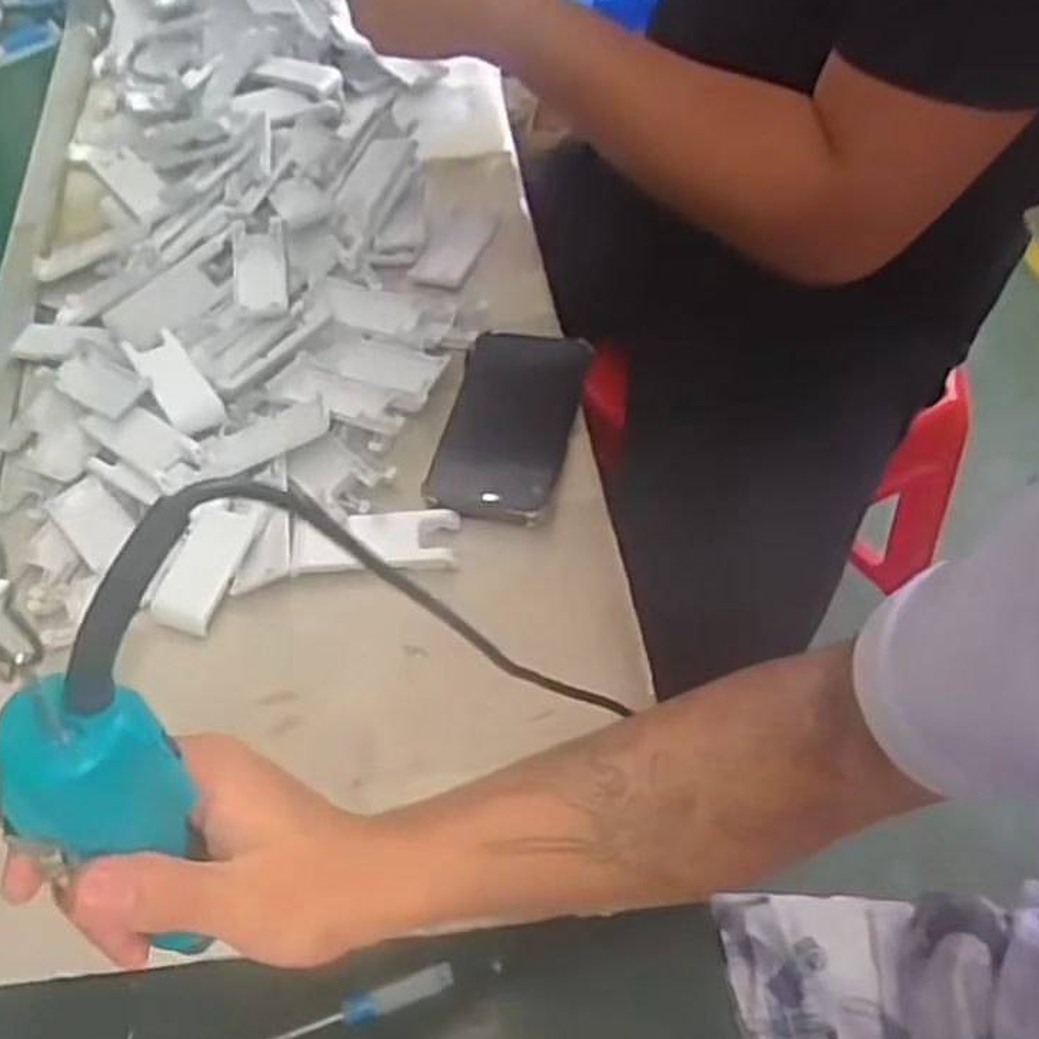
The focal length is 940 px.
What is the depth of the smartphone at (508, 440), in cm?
61.1
